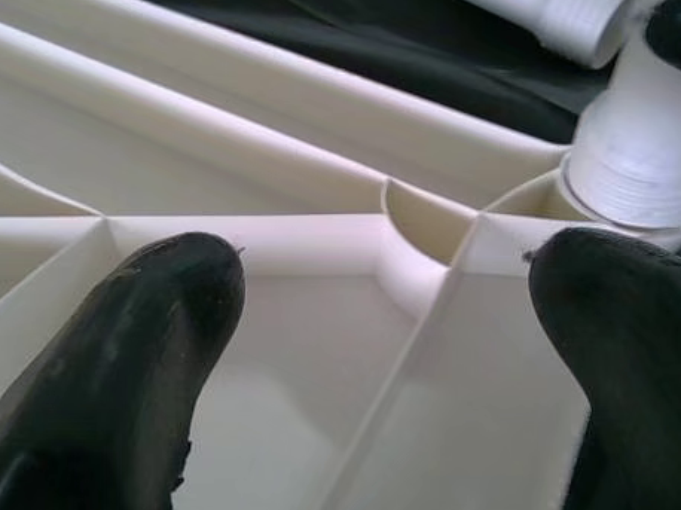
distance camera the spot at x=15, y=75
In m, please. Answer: 0.339
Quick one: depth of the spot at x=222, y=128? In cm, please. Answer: 27.8
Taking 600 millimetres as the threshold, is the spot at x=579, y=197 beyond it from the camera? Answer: No
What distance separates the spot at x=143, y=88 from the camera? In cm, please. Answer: 29.6
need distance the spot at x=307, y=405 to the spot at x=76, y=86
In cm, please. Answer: 22.4
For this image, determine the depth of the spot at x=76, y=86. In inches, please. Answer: 12.5
